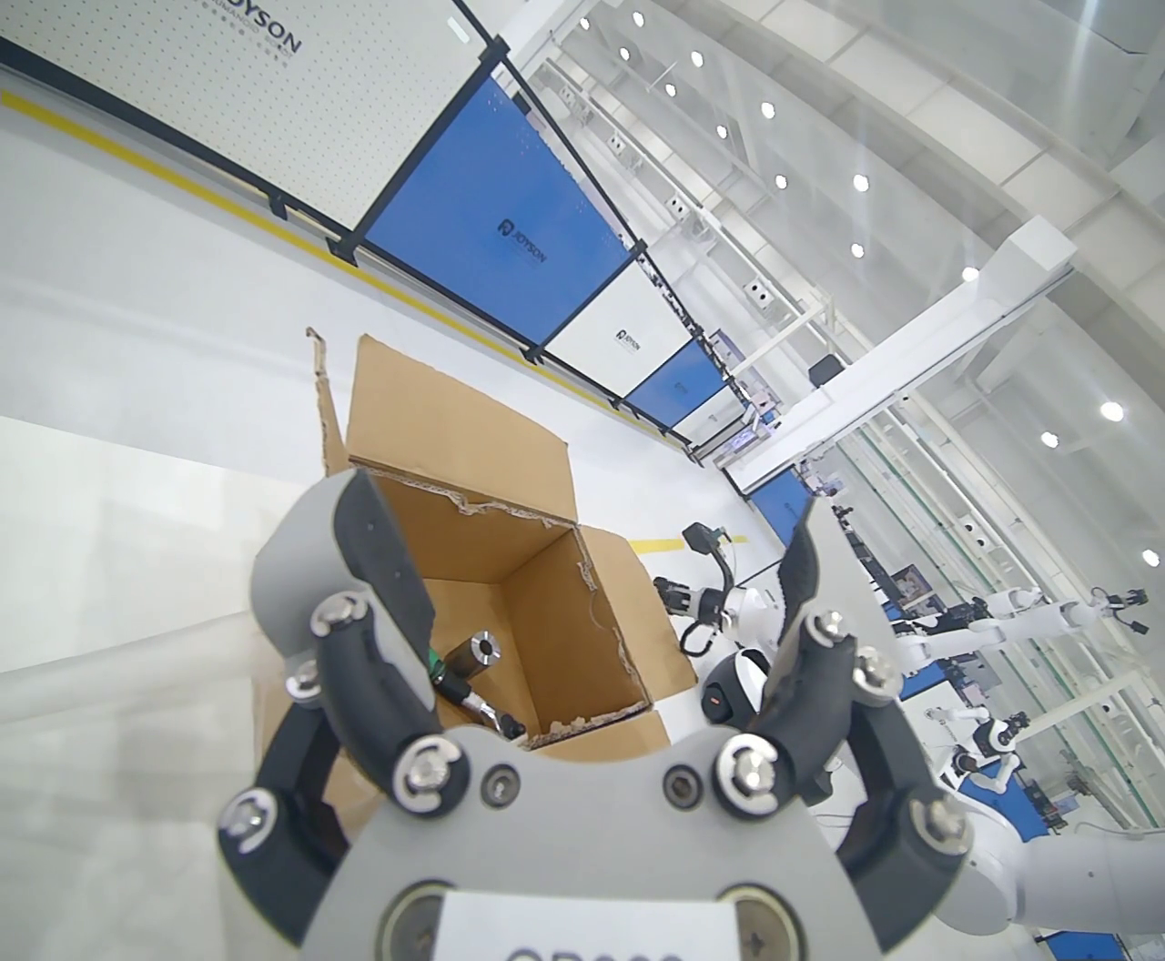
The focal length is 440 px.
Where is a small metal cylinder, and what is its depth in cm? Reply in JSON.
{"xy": [475, 652], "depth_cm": 45.5}
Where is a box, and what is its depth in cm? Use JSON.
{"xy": [479, 489], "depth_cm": 44.4}
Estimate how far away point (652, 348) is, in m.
3.84
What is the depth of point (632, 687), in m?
0.46
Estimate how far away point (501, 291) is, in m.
2.65
